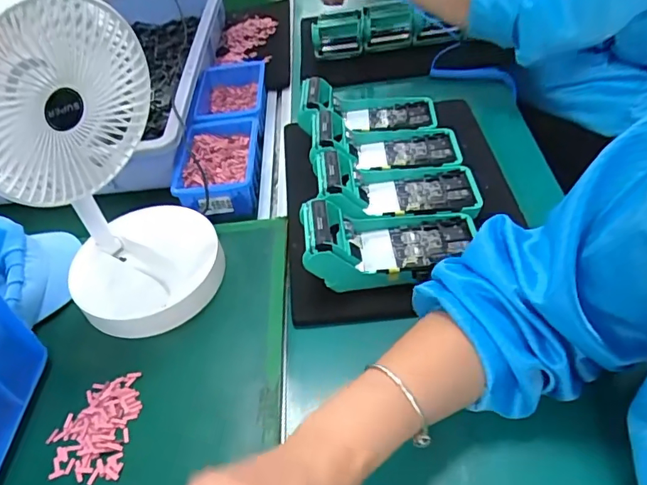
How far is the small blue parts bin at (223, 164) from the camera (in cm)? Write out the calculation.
Edges: (217, 121), (217, 221)
True span ≈ 12.7 cm
Apparent span = 221 - 121 = 100 px
Focal length ≈ 480 px
Distance = focal length * true span / apparent span = 480 * 12.7 / 100 = 61.0 cm
